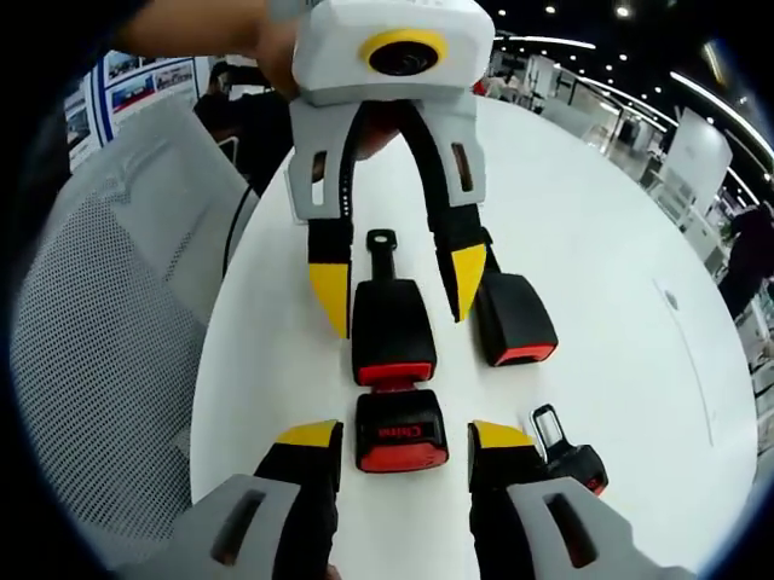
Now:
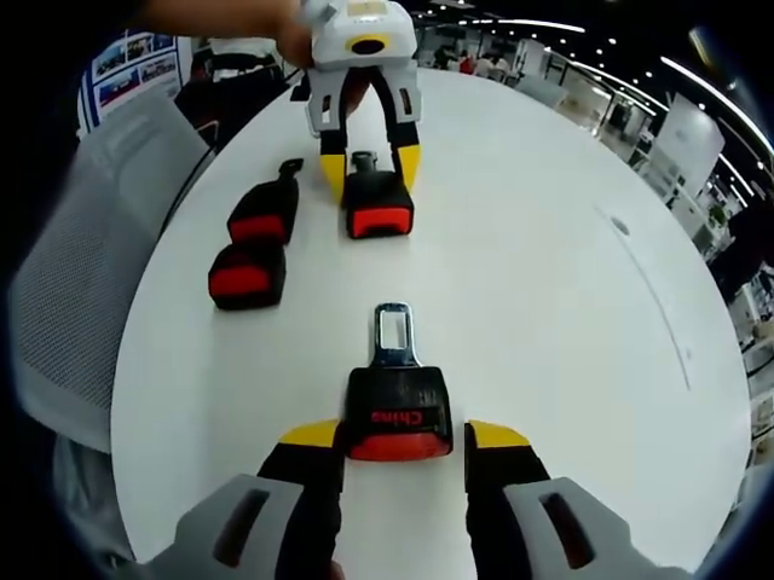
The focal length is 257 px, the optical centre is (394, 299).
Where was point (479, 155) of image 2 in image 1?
[561, 230]
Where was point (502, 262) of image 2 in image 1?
[603, 375]
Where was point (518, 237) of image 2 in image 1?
[610, 342]
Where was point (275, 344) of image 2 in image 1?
[435, 497]
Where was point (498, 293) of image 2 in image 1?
[602, 408]
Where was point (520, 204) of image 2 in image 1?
[606, 298]
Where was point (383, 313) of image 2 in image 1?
hidden
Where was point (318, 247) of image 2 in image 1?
[457, 379]
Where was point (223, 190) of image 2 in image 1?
[289, 263]
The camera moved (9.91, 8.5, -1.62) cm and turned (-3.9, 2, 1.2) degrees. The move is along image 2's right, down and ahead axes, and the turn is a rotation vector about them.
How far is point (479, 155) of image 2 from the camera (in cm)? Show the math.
Match in image 1: (561, 230)
Lens distortion: too large to triangulate
Estimated depth ≈ 31.2 cm
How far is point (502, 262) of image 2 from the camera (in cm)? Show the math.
Match in image 1: (603, 375)
Lens distortion: too large to triangulate
Estimated depth ≈ 19.7 cm
